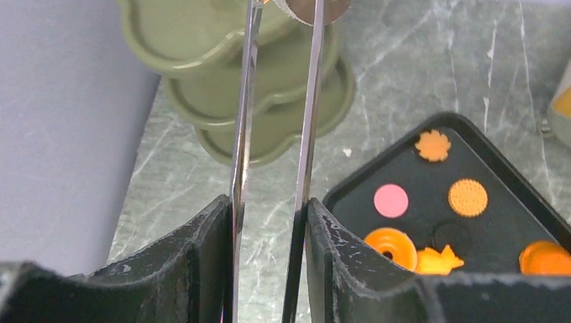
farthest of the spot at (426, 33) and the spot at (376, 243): the spot at (426, 33)
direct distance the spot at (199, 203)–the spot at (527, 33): 54 cm
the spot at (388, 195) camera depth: 49 cm
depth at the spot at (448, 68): 53 cm
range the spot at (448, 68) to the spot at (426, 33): 6 cm
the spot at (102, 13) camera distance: 49 cm
